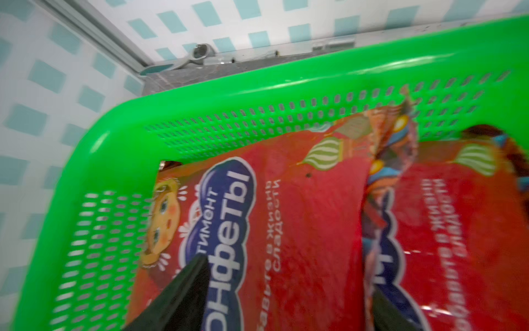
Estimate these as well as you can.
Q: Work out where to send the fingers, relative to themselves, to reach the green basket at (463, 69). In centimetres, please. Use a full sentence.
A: Measured from the fingertips in the gripper frame, the green basket lies 10.3 centimetres to the right, 8.4 centimetres up and 4.3 centimetres forward.
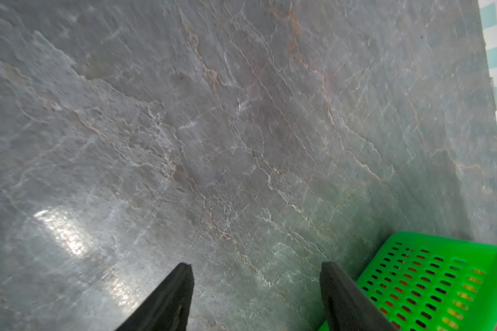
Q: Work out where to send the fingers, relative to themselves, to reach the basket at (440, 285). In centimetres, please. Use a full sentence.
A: Measured from the fingertips in the gripper frame, the basket lies 14.5 centimetres to the right, 5.6 centimetres down and 3.1 centimetres forward.
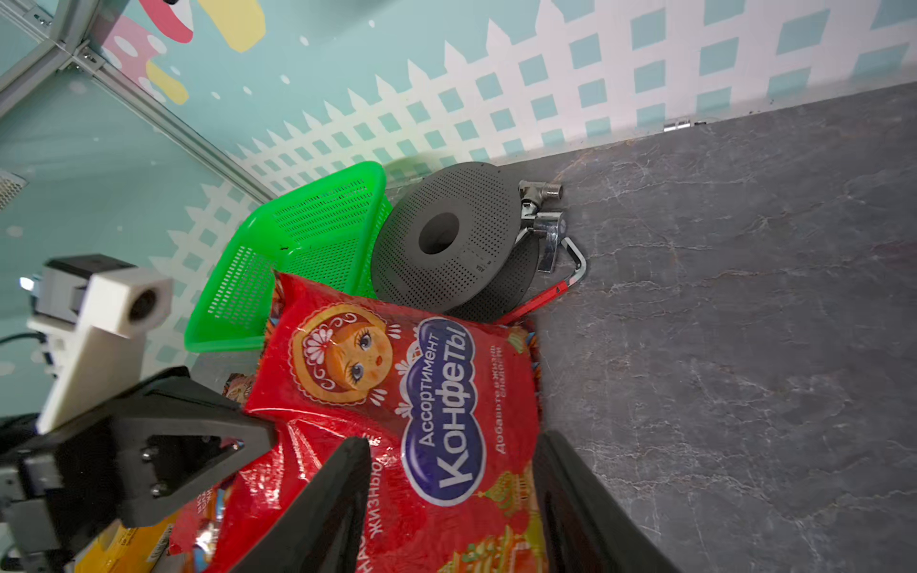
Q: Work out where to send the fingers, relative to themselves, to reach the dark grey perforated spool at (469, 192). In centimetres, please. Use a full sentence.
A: Measured from the fingertips in the gripper frame, the dark grey perforated spool at (469, 192) lies 1.8 centimetres to the right, 0.4 centimetres up and 32.2 centimetres forward.
